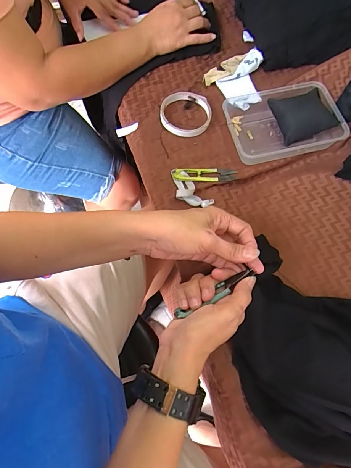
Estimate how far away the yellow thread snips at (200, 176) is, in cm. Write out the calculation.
Edges: (171, 175), (236, 175)
Actual size ≈ 10.0 cm
Size in the image = 236 - 171 = 65 px
Focal length ≈ 300 px
Depth = focal length · actual size / size in the image = 300 · 10.0 / 65 = 46.2 cm
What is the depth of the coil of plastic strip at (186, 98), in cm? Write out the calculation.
Edges: (159, 114), (212, 114)
Actual size ≈ 8.8 cm
Size in the image = 212 - 159 = 53 px
Depth = focal length · actual size / size in the image = 300 · 8.8 / 53 = 49.8 cm
